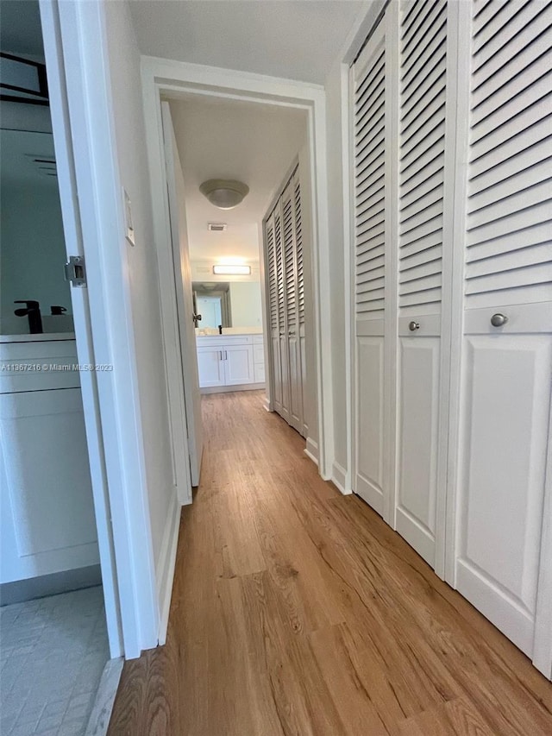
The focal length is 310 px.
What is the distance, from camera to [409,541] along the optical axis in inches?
48.8

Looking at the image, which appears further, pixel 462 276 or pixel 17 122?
pixel 17 122

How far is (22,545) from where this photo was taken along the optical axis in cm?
103

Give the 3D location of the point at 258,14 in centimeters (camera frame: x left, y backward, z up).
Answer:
(7, -124, 142)

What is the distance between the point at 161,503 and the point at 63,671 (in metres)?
0.48

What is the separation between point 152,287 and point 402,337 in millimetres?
1079

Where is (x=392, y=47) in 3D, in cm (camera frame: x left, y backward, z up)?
(-43, -114, 118)

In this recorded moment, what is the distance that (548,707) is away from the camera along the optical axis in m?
0.70

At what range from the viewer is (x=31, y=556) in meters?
1.05

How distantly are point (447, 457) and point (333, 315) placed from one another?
38.2 inches

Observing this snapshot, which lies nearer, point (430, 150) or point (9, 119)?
point (430, 150)

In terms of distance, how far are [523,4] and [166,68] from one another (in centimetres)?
141

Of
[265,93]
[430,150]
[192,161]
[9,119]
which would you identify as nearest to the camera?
[430,150]

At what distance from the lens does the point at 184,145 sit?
2.21m

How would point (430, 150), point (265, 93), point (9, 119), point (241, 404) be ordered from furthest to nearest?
point (241, 404)
point (265, 93)
point (9, 119)
point (430, 150)

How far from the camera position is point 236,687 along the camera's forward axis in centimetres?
77

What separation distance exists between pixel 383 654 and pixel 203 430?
233 centimetres

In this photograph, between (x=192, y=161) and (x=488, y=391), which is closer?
(x=488, y=391)

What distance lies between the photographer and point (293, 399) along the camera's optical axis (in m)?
2.75

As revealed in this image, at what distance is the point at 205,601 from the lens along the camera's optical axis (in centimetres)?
104

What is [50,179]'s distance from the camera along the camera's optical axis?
1.34m

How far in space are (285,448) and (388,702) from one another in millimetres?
1667

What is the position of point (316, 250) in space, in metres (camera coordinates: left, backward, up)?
(-0.23, -1.75, 0.67)
